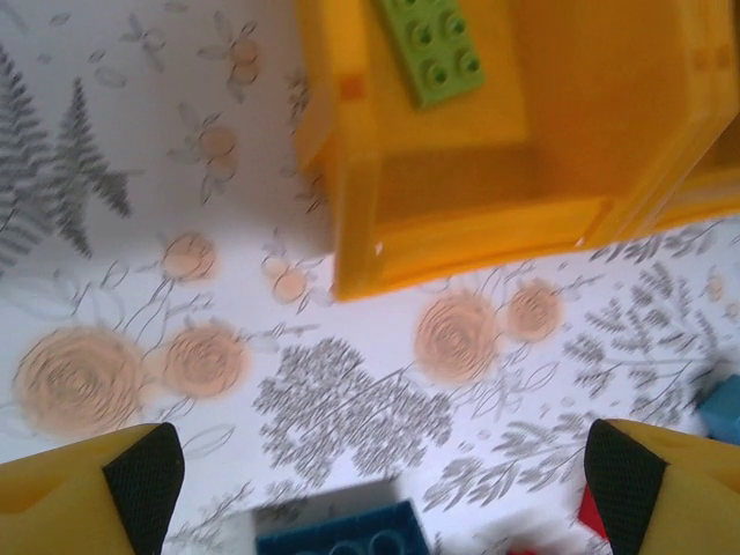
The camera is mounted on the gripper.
(1) which object is farther from the fingertips, the blue lego near [386, 531] or the orange bin near [607, 95]? just the name please. Format: JSON
Solution: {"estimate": "orange bin"}
(2) Measured against the orange bin near [607, 95], does the lime green lego near [435, 46] sit left or right in the frame? Format: JSON
Solution: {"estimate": "left"}
(3) Within the camera frame, is the blue lego near [386, 531] situated up or down from the lime green lego near [435, 46]? Format: JSON
Solution: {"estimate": "down"}
